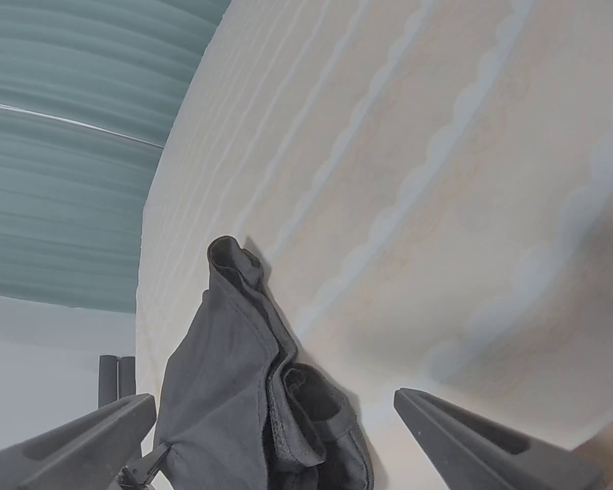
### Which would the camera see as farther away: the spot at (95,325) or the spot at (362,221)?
spot at (95,325)

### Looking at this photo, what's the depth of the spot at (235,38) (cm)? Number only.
56.2

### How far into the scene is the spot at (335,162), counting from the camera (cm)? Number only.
19.4

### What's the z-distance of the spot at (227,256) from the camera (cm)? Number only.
23.9

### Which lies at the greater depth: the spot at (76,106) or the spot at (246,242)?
spot at (76,106)

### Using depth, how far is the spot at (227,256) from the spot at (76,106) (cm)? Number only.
163.0

